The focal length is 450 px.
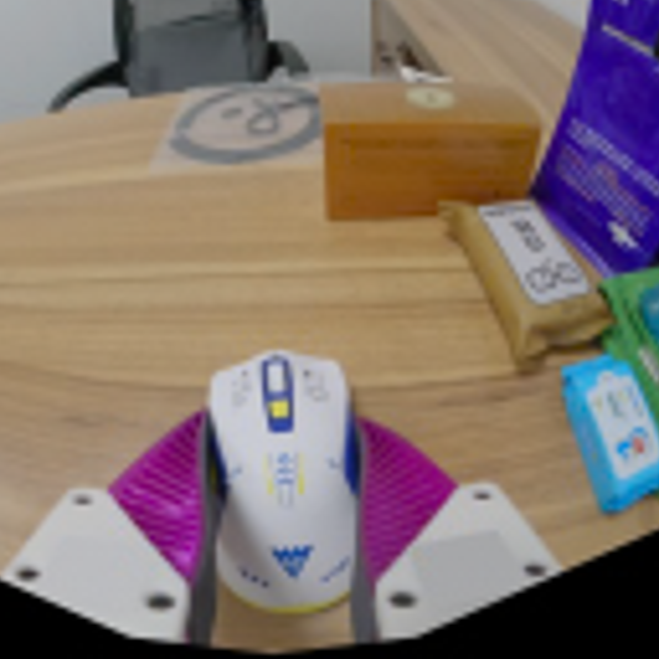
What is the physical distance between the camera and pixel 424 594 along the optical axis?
0.230 feet

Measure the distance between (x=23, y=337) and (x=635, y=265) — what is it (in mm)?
407

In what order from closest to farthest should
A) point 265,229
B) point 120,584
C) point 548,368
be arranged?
1. point 120,584
2. point 548,368
3. point 265,229

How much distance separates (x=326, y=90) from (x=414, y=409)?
216mm

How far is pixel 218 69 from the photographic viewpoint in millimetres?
867

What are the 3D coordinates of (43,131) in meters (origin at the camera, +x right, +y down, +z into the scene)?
(-0.347, -0.231, 0.429)

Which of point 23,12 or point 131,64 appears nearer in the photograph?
point 131,64

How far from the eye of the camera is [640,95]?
7.98 inches

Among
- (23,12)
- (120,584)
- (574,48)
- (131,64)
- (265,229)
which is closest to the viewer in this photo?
(120,584)

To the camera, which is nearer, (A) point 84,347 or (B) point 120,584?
(B) point 120,584

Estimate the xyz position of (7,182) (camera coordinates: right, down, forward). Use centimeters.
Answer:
(-33.3, -14.0, 36.2)

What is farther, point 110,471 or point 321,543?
point 110,471

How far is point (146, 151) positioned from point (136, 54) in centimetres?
71.6

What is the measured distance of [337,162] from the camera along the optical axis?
0.271 metres

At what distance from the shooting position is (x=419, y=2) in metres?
0.736

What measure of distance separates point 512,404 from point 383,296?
0.327 feet

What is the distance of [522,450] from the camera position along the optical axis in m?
0.205

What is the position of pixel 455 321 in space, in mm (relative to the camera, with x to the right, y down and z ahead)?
(73, -3, 255)

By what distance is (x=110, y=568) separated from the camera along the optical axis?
7.1cm

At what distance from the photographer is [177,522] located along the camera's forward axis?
0.090 meters

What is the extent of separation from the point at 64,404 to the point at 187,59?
92.9 centimetres

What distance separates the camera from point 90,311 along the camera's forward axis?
260 mm

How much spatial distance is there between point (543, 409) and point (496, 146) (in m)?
0.169
